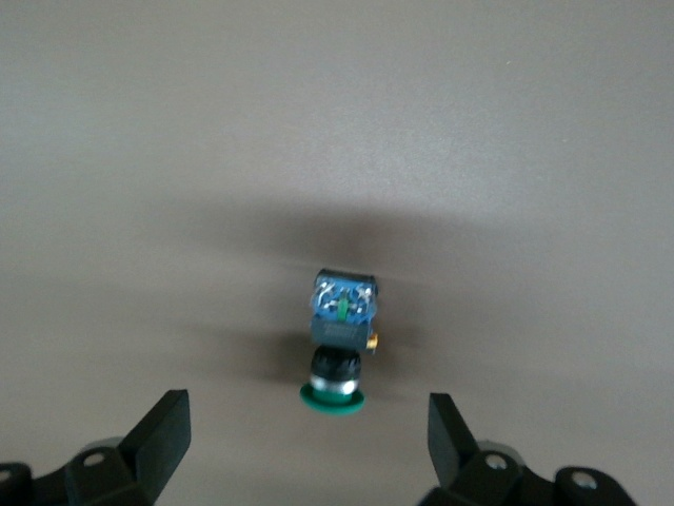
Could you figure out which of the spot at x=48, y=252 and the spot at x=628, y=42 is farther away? the spot at x=48, y=252
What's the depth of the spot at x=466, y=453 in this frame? 4.4 in
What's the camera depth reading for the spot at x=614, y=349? 9.7 in
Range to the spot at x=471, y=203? 9.5 in
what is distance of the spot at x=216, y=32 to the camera 9.3 in
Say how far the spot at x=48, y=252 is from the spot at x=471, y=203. 10.7 in
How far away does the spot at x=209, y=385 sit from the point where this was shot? 10.6 in
